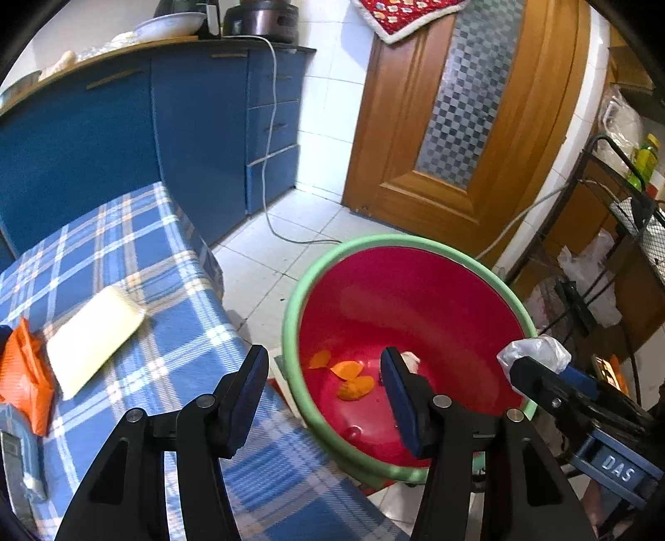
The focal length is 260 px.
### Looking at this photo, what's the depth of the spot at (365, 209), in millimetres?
1212

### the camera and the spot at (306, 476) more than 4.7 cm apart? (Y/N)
Y

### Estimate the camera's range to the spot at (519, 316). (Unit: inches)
8.3

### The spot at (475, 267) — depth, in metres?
0.257

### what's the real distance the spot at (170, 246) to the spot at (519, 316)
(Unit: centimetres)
34.9

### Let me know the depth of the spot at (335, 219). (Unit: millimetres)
1226

